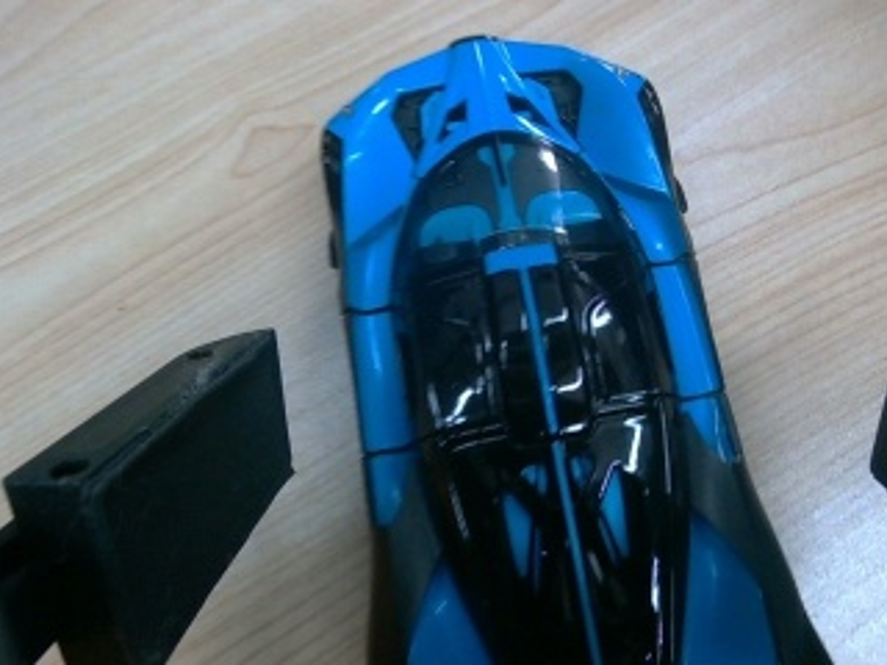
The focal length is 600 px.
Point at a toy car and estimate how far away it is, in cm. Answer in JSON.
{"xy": [577, 547], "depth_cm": 8.7}
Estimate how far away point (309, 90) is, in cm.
14.6
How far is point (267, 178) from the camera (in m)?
0.14
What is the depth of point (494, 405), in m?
0.09
